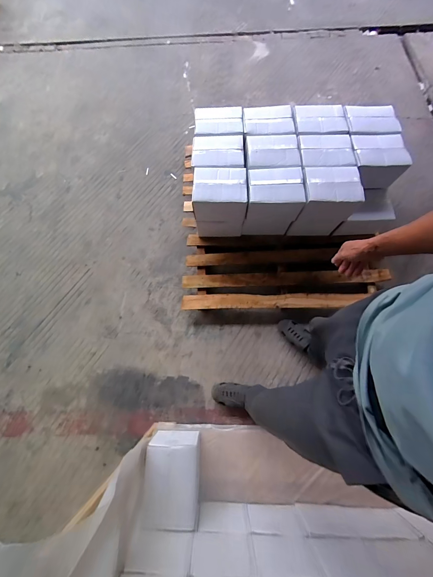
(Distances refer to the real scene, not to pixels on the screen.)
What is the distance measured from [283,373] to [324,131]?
1.144 meters

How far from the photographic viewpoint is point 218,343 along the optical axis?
137.2 cm

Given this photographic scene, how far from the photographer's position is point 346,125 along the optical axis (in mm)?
1158

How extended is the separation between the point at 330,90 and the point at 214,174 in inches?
60.28

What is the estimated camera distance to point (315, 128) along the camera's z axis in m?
1.146

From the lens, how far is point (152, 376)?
1344 mm

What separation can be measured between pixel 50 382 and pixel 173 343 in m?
0.605

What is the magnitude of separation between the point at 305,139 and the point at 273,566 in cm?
144.7

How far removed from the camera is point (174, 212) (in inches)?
60.05

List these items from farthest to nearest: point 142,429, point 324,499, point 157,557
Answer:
point 142,429, point 324,499, point 157,557

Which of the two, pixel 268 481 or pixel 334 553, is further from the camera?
pixel 268 481

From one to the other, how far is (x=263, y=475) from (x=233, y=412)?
23.9 cm

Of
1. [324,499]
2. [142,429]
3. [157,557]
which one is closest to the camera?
[157,557]

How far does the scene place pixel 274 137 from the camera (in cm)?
113.6

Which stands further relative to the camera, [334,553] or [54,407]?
[54,407]

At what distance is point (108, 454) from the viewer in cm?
127.9

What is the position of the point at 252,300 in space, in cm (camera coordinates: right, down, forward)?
(17.1, 3.5, 134.3)

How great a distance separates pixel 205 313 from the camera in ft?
4.587

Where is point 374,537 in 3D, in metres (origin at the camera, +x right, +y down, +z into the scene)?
(0.482, 0.742, 0.997)

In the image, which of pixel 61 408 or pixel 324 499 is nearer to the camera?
pixel 324 499

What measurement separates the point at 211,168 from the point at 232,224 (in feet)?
0.929

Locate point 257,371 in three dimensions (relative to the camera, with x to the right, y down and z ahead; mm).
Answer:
(188, 360, 1366)

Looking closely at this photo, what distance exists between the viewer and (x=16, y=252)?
148.2 centimetres
